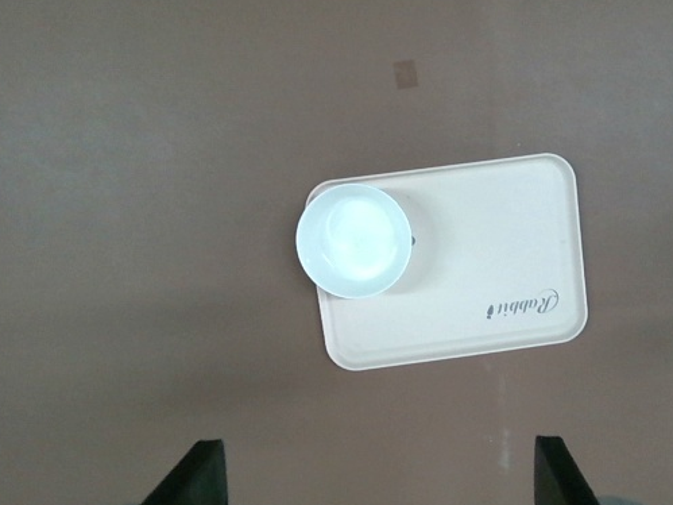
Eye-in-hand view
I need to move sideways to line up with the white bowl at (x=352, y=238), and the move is 0.060 meters left.
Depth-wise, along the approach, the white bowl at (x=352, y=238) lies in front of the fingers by 0.418 meters.
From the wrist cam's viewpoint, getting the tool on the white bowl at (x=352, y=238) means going up.
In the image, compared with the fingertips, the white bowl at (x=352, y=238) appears higher.
